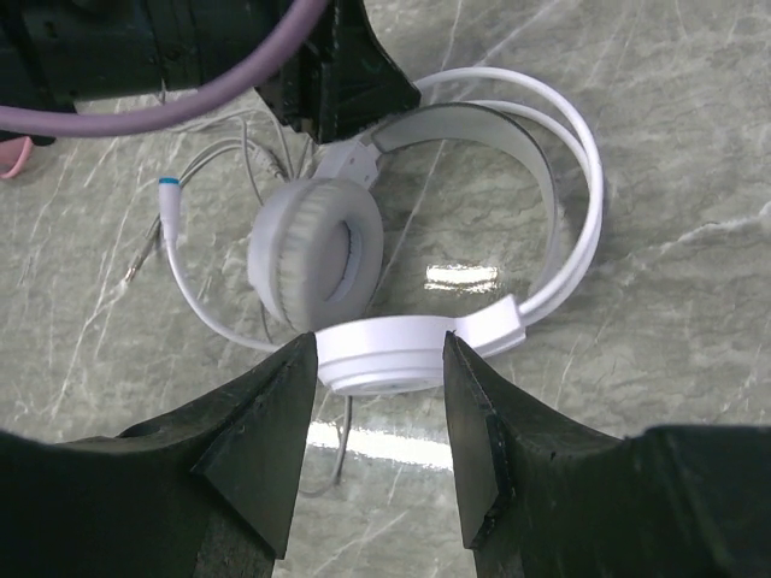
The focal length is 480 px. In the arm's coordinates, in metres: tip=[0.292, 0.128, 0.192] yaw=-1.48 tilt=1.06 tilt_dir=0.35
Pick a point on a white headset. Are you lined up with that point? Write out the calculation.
White headset: pixel (315, 259)
Spot straight below the gripper: (505, 346)
Gap right in the picture: about -0.084 m
Gap up in the picture: about 0.048 m
Picture right, in the arm's axes = (cos(yaw), sin(yaw)) = (cos(-1.48), sin(-1.48)) = (0.091, -0.996)
Picture up, in the arm's axes = (-sin(yaw), cos(yaw)) = (0.996, 0.091)
Move = gap right * picture right + gap up * picture up = -0.084 * (0.091, -0.996) + 0.048 * (0.996, 0.091) = (0.040, 0.088) m
New position = tip + move = (0.292, 0.128) + (0.040, 0.088) = (0.332, 0.216) m
Distance to move = sqrt(0.040^2 + 0.088^2) = 0.097 m
Lined up (within 0.02 m)? 0.097 >= 0.02, so no
